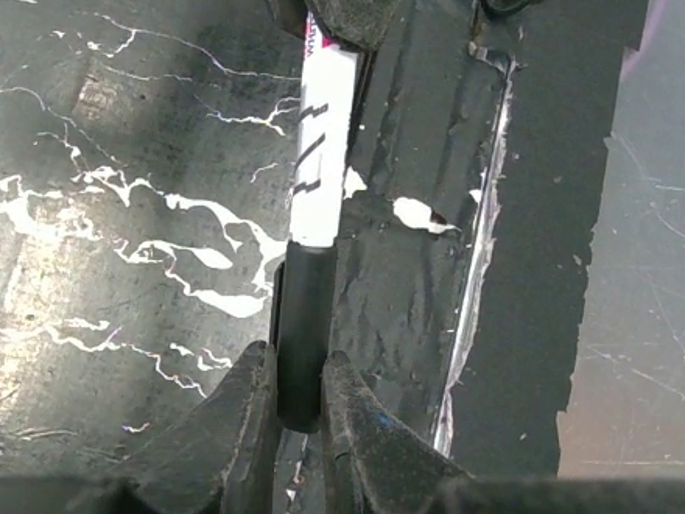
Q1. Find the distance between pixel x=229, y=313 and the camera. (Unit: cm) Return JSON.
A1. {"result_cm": 25.8}

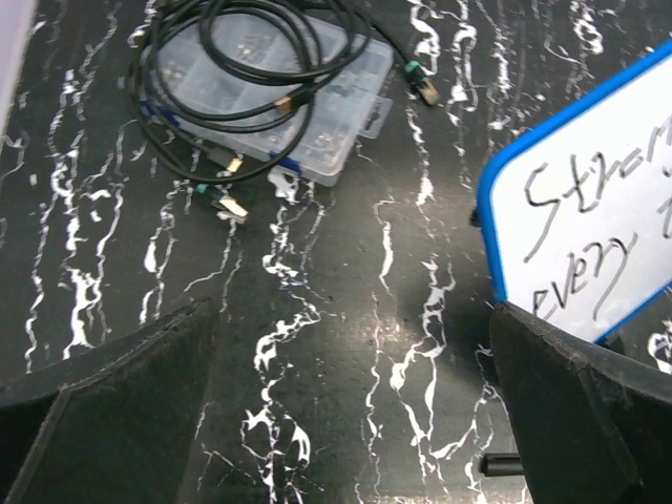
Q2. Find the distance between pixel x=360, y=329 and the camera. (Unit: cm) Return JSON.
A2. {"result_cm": 36.5}

